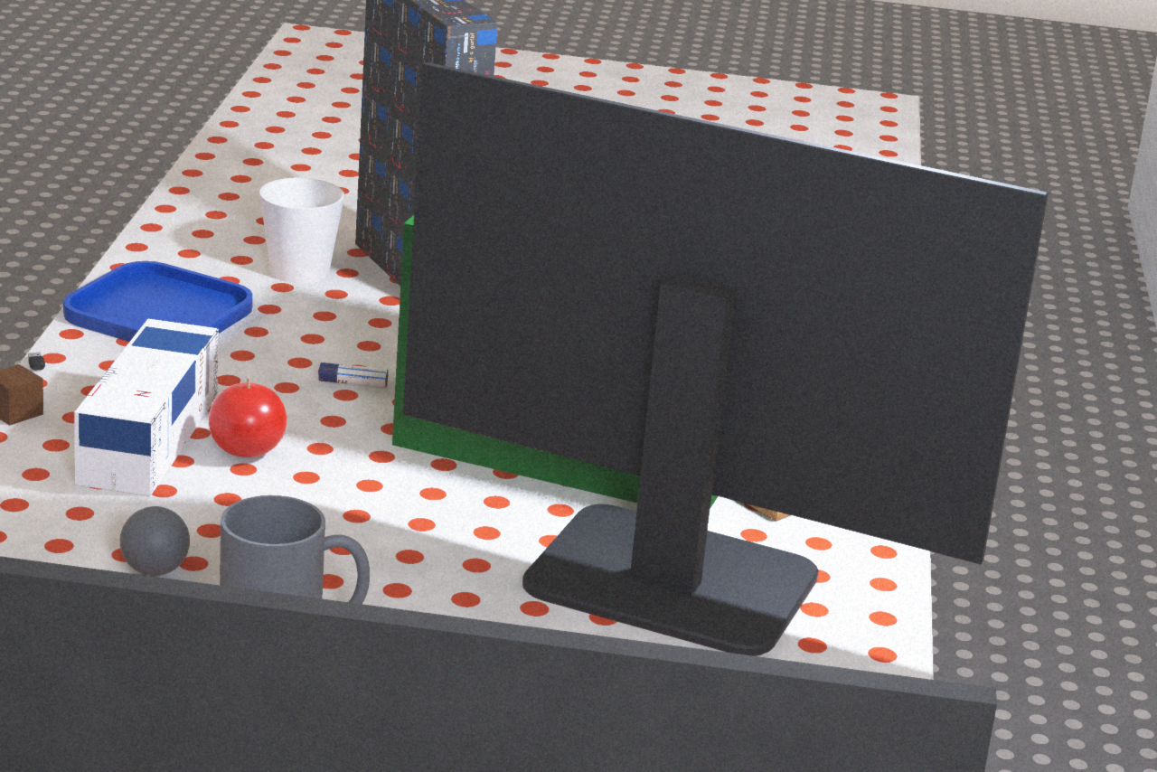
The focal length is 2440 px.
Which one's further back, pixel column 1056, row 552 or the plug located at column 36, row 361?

pixel column 1056, row 552

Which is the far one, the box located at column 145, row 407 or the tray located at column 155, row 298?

the tray

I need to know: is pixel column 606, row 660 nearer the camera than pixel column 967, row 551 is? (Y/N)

Y

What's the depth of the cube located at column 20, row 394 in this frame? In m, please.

2.21 metres

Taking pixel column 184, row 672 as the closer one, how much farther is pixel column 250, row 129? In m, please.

1.31 metres

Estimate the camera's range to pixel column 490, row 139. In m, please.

1.96 metres

